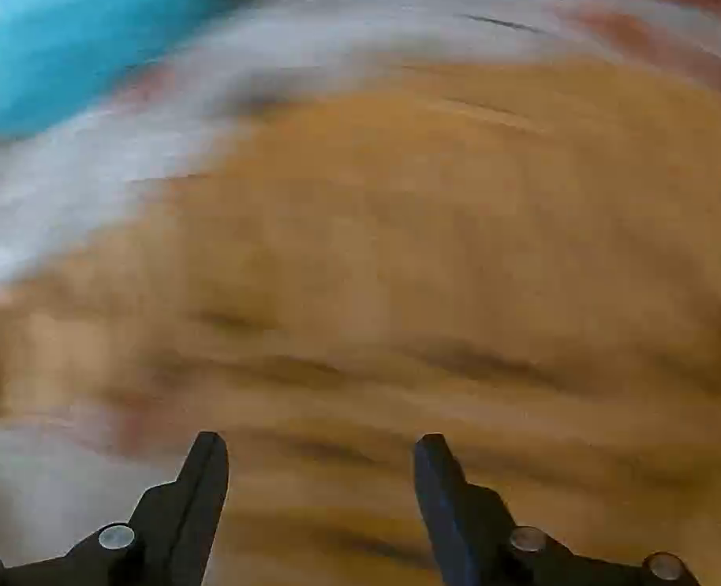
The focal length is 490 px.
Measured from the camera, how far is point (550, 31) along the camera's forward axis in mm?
353

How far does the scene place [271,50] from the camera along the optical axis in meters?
0.440

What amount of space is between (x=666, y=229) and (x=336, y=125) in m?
0.203

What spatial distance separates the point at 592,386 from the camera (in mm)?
172

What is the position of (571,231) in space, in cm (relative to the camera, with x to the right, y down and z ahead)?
(8.7, -2.6, 18.7)

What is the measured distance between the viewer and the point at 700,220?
6.84 inches

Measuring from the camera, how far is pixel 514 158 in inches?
8.73

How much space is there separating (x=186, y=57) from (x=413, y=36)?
10.38 inches

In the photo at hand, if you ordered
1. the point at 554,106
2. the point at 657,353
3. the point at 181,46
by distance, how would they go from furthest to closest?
1. the point at 181,46
2. the point at 554,106
3. the point at 657,353

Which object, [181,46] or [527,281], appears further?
[181,46]

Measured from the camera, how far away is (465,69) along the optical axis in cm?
31.0

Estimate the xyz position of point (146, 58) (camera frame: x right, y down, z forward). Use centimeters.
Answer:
(-23.1, -26.4, 45.8)

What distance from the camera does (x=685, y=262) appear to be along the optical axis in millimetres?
170

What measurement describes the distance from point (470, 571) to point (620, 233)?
15.9 centimetres

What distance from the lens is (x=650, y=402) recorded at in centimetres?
16.2

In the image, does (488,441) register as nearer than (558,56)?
Yes

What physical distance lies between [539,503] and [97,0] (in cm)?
57.0

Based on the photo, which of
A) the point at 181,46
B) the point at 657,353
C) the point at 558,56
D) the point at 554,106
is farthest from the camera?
the point at 181,46

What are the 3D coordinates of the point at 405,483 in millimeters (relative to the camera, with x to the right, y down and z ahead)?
(18, 73, 177)

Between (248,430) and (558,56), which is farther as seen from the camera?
(558,56)

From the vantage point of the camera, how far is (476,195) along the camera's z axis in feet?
0.710

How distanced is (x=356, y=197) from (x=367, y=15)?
0.956 ft

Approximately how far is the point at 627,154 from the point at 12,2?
2.154 feet
